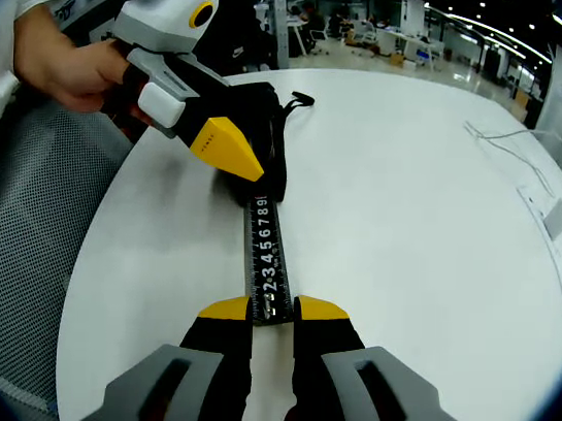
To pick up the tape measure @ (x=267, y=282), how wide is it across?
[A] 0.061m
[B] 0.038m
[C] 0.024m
C
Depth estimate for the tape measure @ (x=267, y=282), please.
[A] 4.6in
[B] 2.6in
A
